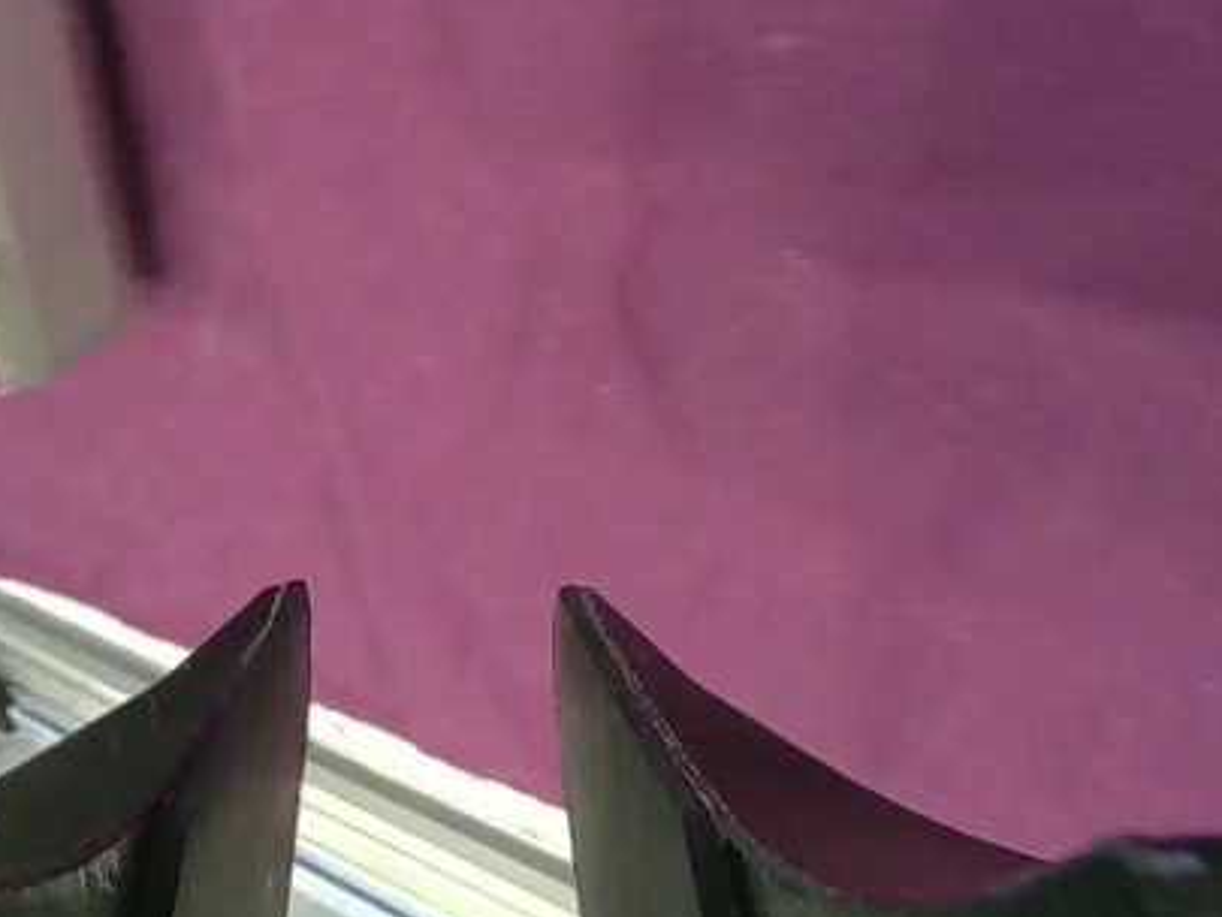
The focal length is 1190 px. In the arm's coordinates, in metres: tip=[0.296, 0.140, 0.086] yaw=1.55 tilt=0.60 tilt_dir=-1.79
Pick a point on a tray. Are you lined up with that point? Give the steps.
Tray: pixel (10, 92)
Going straight down, the gripper lands at: (682, 324)
Error right in the picture ≈ -0.125 m
Error up in the picture ≈ 0.016 m
Picture right, in the arm's axes = (cos(yaw), sin(yaw)) = (cos(1.55), sin(1.55)) = (0.021, 1.000)
Picture up, in the arm's axes = (-sin(yaw), cos(yaw)) = (-1.000, 0.021)
Move = error right × picture right + error up × picture up = -0.125 × (0.021, 1.000) + 0.016 × (-1.000, 0.021) = (-0.019, -0.125) m
New position = tip + move = (0.296, 0.140) + (-0.019, -0.125) = (0.277, 0.015) m
Length of the move = √((-0.019)² + (-0.125)²) = 0.126 m
Lined up (within 0.02 m)? 0.126 ≥ 0.02, so no
